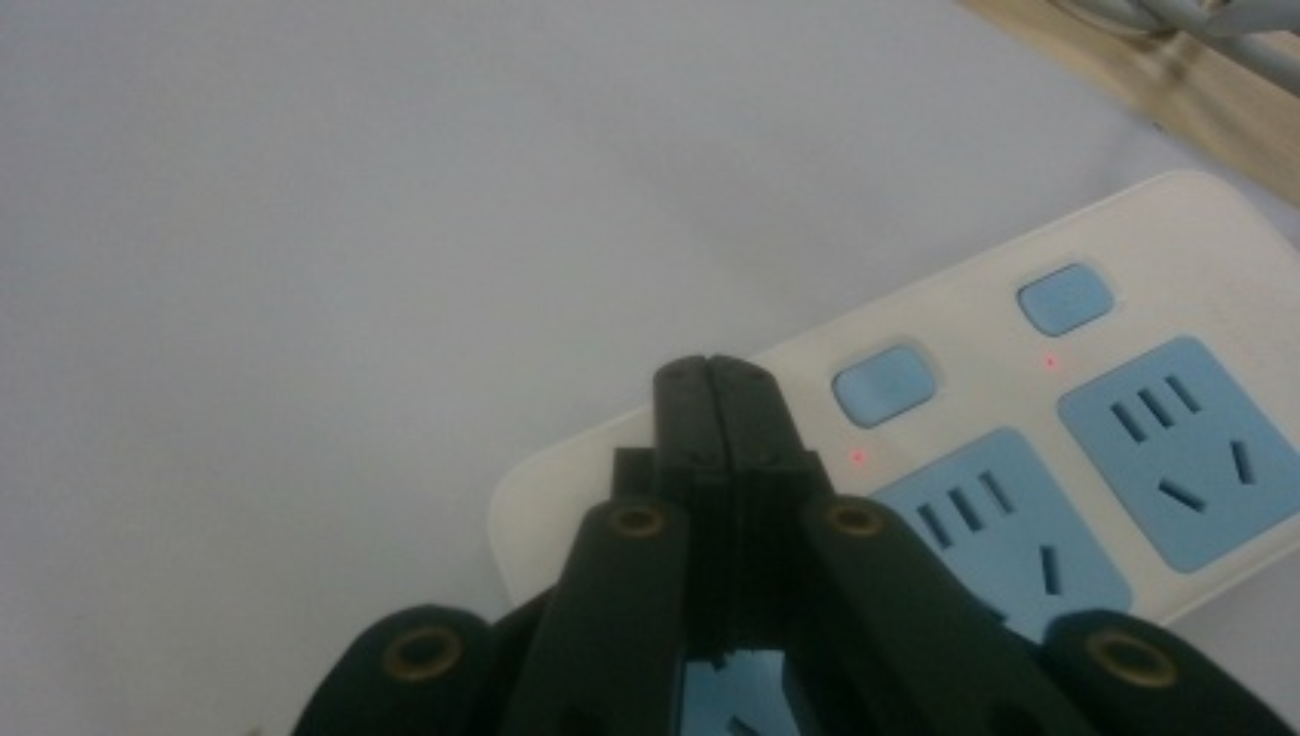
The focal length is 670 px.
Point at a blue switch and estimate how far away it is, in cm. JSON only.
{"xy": [1068, 299], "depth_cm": 12.8}
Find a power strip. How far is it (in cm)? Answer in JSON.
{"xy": [1050, 400], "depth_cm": 12.0}
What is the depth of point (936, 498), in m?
0.11
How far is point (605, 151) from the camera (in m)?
0.18
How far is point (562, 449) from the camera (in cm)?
11.6
